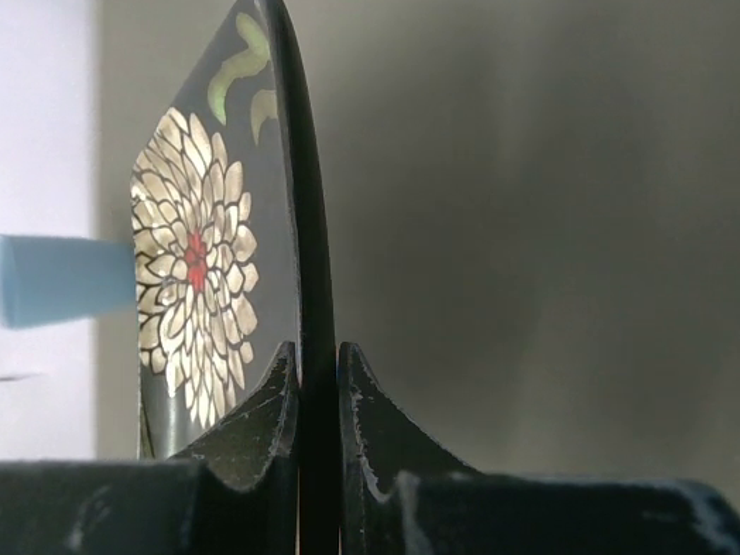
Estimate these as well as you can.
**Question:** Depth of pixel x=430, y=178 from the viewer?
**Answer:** about 22.2 centimeters

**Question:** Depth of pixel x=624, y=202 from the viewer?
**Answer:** about 16.7 centimeters

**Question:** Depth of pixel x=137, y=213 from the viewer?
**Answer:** about 24.7 centimeters

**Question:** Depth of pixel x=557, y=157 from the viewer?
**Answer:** about 18.1 centimeters

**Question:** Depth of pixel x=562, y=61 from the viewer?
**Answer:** about 17.7 centimeters

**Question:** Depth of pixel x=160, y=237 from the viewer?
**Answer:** about 23.1 centimeters

